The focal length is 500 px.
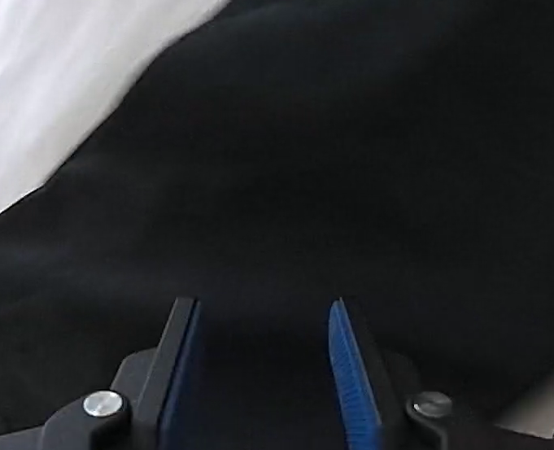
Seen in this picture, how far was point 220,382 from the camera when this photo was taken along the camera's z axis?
0.596 ft

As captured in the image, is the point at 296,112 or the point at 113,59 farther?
the point at 113,59

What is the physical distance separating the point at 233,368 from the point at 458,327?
8.4cm

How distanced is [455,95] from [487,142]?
0.056ft

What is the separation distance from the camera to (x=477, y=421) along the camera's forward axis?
0.075 metres

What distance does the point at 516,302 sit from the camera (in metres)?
0.128

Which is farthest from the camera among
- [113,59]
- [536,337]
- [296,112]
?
[113,59]

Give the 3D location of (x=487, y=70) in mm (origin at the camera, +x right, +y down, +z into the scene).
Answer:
(63, -44, 133)

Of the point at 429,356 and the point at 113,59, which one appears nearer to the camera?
the point at 429,356

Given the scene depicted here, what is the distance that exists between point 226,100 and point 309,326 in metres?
0.087

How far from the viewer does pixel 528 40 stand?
0.126m

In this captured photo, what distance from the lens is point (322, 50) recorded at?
0.162 metres

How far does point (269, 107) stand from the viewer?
0.555 ft

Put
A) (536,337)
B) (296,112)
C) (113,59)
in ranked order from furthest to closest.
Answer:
(113,59)
(296,112)
(536,337)

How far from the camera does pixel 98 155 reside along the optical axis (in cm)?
22.7

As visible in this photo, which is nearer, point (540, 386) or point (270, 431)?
point (540, 386)

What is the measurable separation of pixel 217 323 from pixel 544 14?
5.98 inches

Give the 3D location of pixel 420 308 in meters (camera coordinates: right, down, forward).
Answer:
(0.043, 0.026, 0.145)

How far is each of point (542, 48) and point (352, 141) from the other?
0.220 ft

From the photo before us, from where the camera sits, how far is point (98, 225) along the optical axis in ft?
0.729

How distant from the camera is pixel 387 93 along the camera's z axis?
0.486 ft

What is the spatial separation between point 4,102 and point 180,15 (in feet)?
0.715

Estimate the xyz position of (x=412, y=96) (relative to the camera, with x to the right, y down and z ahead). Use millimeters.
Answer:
(42, -39, 146)
